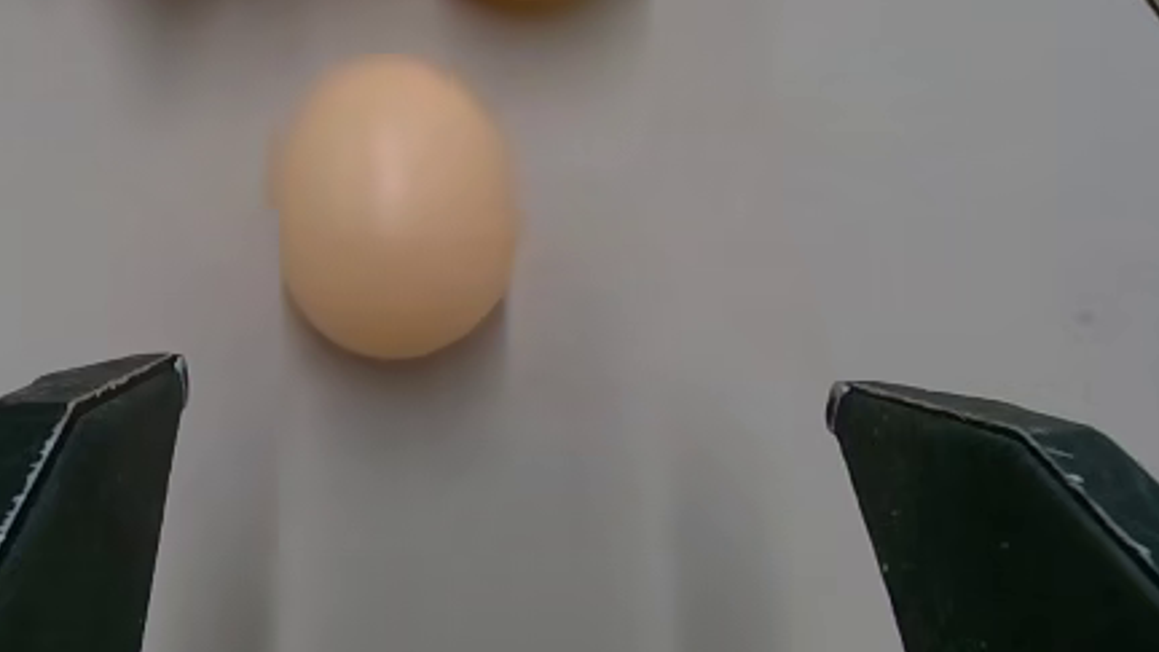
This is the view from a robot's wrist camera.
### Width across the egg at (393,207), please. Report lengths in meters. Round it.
Approximately 0.04 m

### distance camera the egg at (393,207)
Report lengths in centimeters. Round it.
Approximately 15 cm

